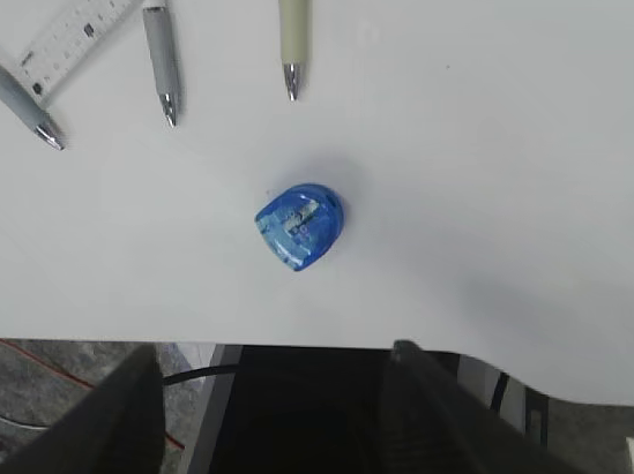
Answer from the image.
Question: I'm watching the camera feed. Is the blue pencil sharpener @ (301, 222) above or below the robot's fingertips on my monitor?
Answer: above

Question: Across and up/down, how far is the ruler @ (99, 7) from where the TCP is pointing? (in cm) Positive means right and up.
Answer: (-8.0, 6.1)

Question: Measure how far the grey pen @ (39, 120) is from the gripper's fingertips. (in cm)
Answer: 24.6

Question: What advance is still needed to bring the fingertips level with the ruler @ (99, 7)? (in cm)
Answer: 21.1

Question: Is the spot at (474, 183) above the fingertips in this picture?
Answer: yes

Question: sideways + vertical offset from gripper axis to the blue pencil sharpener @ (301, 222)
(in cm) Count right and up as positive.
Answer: (1.8, -3.1)

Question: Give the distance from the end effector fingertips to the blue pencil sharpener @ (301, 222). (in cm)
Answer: 15.4

